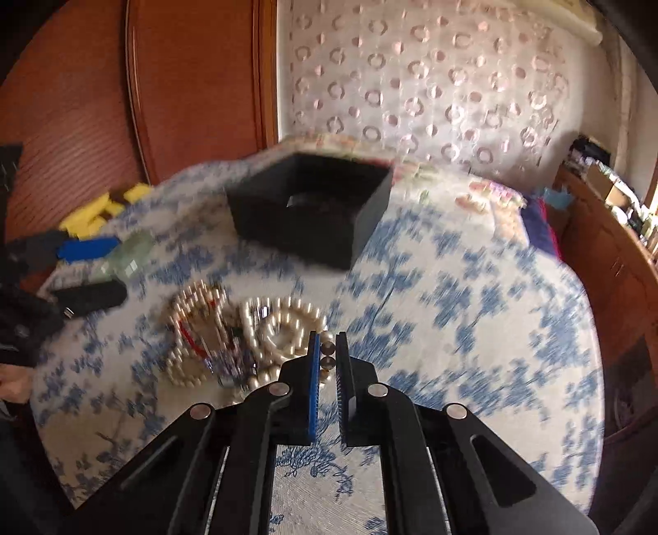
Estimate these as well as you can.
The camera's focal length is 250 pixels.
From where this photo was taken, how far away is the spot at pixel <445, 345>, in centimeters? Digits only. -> 16.8
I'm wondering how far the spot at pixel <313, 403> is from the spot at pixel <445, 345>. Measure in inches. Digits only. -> 5.1
